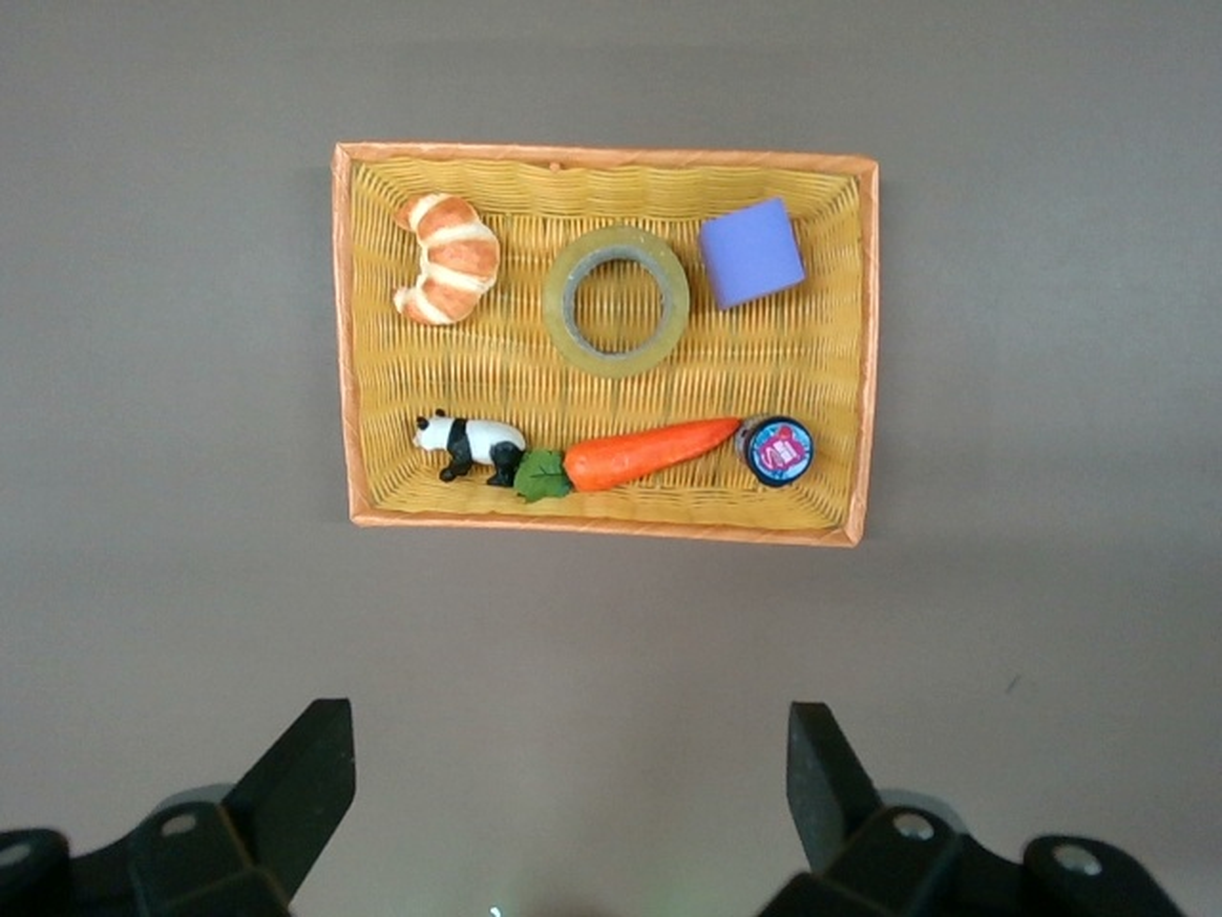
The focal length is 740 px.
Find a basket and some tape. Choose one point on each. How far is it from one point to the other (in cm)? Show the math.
Basket: at (795, 352), depth ~ 60.0 cm
Tape: at (617, 243), depth ~ 55.7 cm
Difference across the image ~ 16.2 cm
Depth difference = 60.0 - 55.7 = 4.3 cm
Total distance = sqrt(difference across the image**2 + depth difference**2) = sqrt(16.2**2 + 4.3**2) = 16.8 cm
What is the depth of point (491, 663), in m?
0.65
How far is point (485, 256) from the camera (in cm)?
56.1
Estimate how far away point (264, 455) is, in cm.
63.1
